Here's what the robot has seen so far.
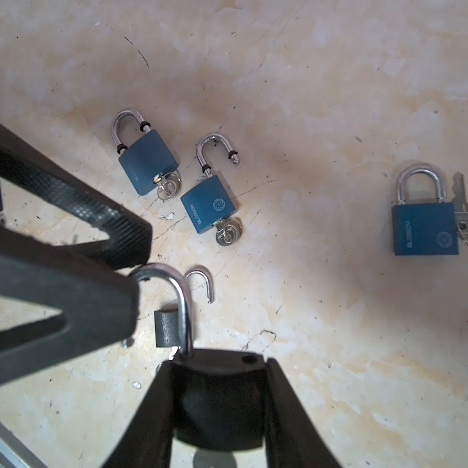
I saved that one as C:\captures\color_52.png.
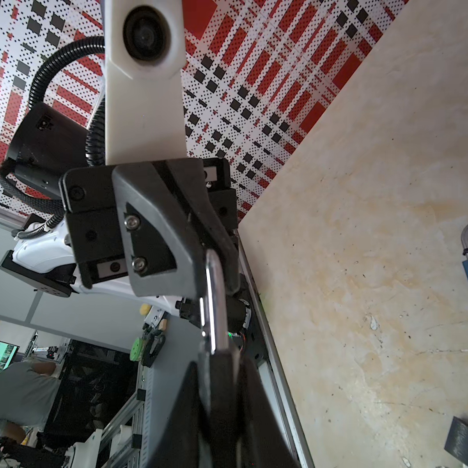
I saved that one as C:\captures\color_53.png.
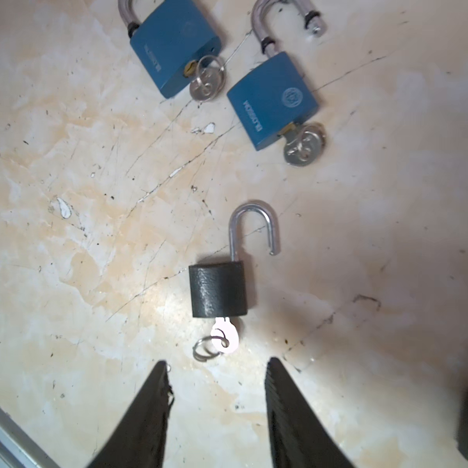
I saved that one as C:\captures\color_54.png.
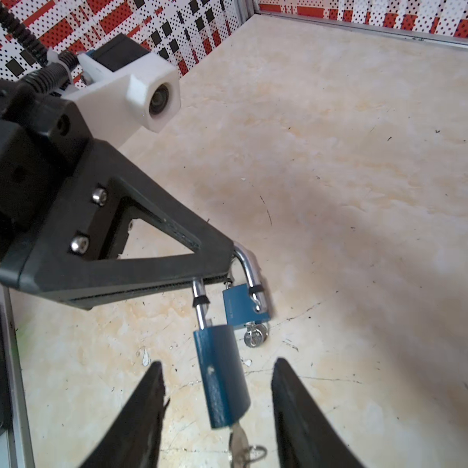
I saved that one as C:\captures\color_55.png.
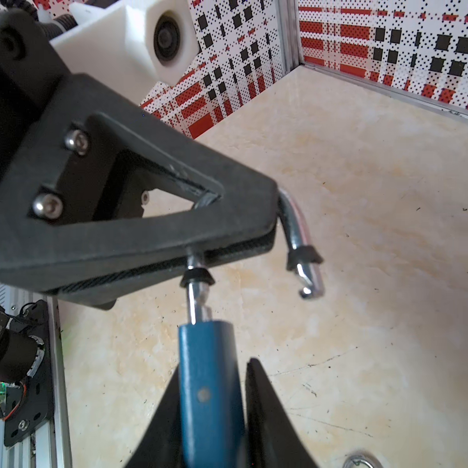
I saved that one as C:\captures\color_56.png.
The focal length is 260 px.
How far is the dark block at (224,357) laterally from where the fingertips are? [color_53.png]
0.4 centimetres to the right to line up with the dark block at (224,357).
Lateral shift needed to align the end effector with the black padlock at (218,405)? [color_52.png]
0.2 centimetres to the right or so.
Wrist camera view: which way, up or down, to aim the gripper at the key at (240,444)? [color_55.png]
Go down.
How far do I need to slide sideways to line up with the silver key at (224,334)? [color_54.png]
Something like 0.7 centimetres to the right.
